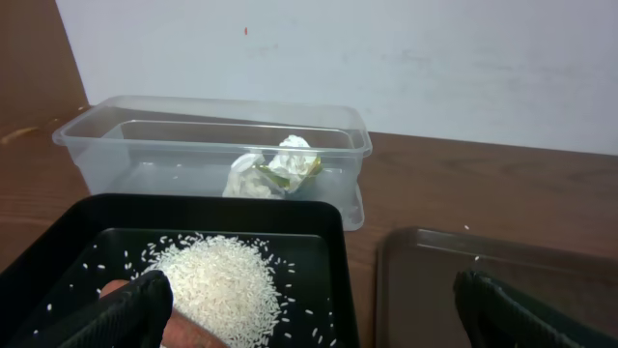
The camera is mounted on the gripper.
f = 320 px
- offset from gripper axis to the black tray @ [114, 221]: Left by 21.7 cm / down by 12.6 cm
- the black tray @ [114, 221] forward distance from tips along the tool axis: 21.5 cm
